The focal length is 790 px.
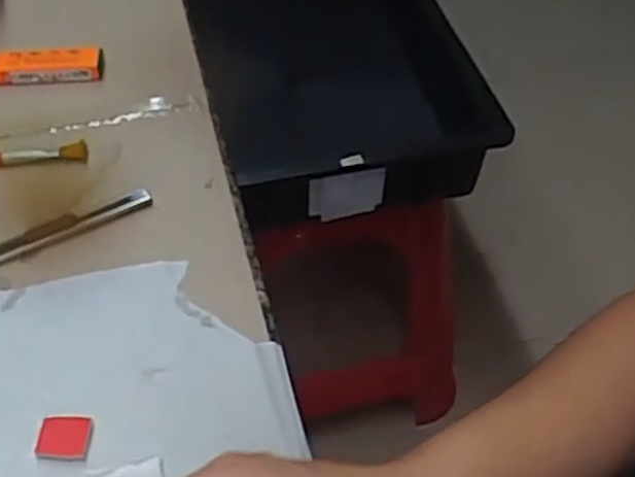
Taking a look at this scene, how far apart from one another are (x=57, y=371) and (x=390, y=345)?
824mm

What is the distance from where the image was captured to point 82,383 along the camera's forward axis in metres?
0.366

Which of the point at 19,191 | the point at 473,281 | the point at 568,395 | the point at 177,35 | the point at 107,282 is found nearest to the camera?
the point at 568,395

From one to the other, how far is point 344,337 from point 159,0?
1.906 feet

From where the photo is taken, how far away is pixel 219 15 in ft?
3.268

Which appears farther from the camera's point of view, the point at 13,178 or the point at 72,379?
the point at 13,178

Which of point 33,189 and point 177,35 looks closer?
point 33,189

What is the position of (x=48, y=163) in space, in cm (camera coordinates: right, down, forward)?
(-15.7, -4.4, 46.0)

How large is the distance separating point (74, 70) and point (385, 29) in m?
0.595

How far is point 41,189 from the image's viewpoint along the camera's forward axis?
1.490ft

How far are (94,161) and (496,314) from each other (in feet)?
2.838

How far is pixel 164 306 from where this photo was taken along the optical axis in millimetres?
395

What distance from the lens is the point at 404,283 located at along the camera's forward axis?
110.6 centimetres

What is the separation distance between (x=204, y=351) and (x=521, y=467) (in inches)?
6.04

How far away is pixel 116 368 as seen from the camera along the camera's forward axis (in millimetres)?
373

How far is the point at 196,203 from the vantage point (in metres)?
0.446

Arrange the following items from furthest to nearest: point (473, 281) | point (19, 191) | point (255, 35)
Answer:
point (473, 281), point (255, 35), point (19, 191)

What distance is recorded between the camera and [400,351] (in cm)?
116.9

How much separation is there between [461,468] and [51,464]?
0.176 metres

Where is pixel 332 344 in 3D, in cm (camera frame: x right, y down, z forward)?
(2.1, 14.9, 112.0)

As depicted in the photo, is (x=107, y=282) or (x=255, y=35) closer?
(x=107, y=282)

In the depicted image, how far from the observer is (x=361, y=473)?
28.5cm

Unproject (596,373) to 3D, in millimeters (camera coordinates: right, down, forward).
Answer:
(122, 59, 350)
